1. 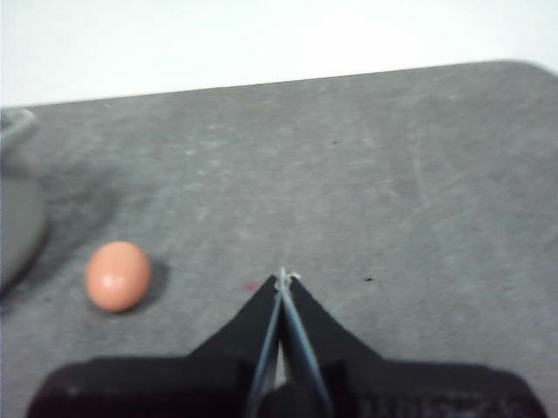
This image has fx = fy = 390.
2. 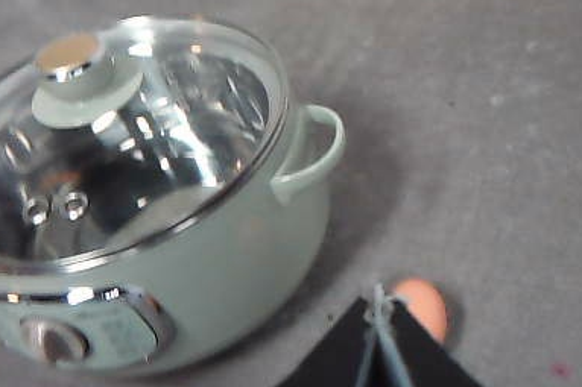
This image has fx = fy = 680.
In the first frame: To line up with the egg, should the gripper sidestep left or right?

Left.

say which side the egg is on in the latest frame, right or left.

Right.

